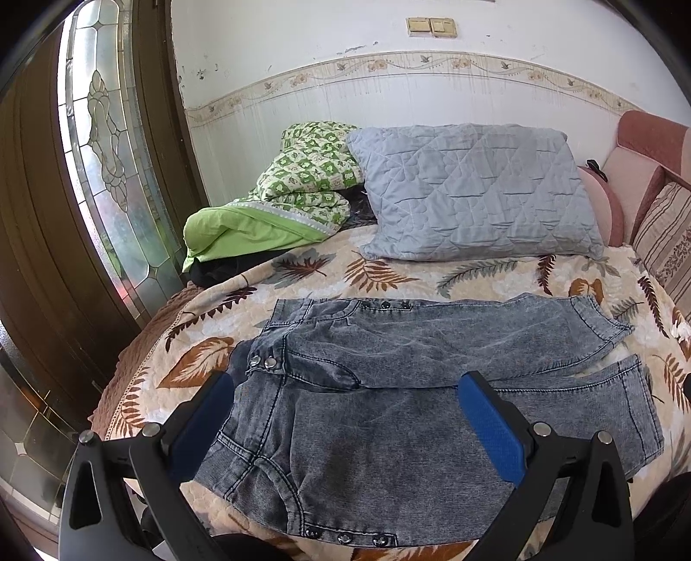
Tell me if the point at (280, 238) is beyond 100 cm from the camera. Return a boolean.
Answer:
false
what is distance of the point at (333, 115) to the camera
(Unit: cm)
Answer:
81.6 cm
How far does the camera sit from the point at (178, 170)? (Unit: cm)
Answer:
86.3 cm
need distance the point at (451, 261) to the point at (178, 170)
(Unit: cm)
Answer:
108.8 cm
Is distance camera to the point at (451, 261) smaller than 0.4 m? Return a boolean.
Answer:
false
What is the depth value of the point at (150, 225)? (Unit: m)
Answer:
0.788 m
